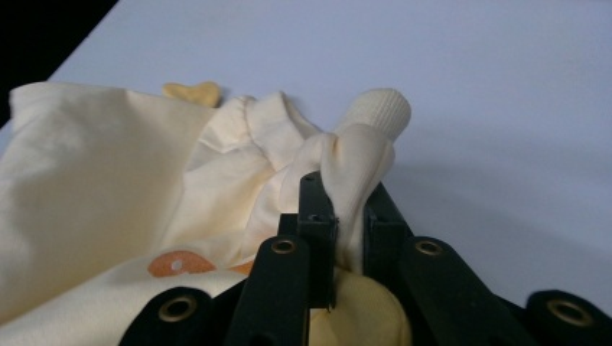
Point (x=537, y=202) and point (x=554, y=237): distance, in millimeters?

19 mm

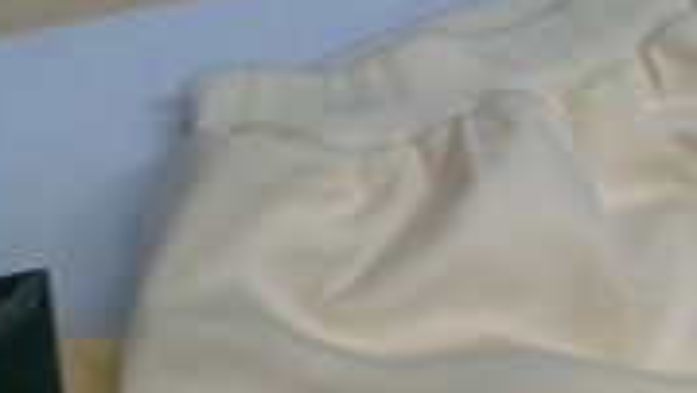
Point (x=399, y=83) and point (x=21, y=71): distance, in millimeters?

97 mm

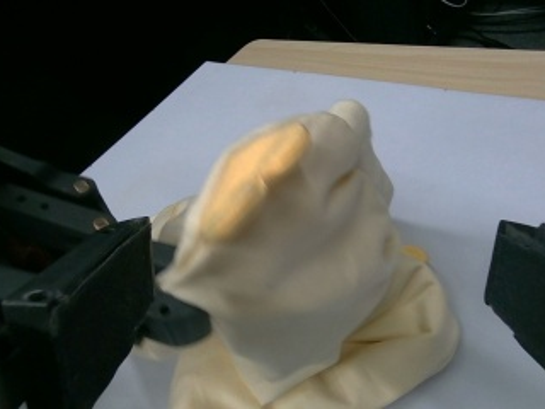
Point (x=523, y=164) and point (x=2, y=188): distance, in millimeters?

310 mm

